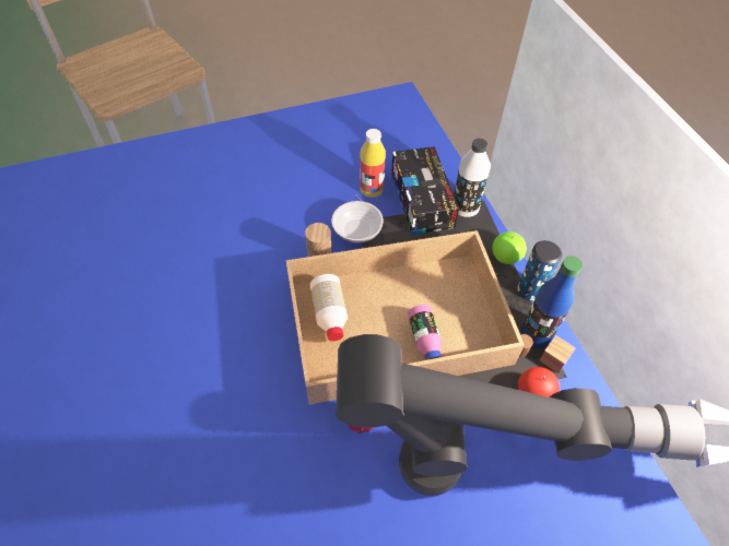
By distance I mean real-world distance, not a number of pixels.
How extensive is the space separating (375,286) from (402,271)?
0.221 feet

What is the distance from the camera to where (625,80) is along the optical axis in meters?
1.244

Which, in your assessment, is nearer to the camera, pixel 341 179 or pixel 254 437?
pixel 254 437

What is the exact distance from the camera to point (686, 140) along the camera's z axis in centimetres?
113.1

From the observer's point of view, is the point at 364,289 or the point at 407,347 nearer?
the point at 407,347

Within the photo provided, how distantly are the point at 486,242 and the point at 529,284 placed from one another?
0.524 feet

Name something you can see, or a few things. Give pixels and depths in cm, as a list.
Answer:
- bottle (552, 304): 97.6 cm
- can (539, 268): 106.2 cm

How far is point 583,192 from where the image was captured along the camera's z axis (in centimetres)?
150.6

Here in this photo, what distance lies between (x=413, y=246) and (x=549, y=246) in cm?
25.5

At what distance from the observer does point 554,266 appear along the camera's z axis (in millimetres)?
1058

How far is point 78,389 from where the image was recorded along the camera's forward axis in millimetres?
1039

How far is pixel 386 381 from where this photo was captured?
0.671 meters

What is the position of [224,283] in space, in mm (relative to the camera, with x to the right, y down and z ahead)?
(-277, 20, 1170)

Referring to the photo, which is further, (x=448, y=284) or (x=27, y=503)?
(x=448, y=284)

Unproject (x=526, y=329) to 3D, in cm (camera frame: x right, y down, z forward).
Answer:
(29.9, 10.4, 107.7)

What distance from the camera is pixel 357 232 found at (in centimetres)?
124.1

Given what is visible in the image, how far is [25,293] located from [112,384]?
0.934ft

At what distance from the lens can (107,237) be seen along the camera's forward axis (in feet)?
4.040
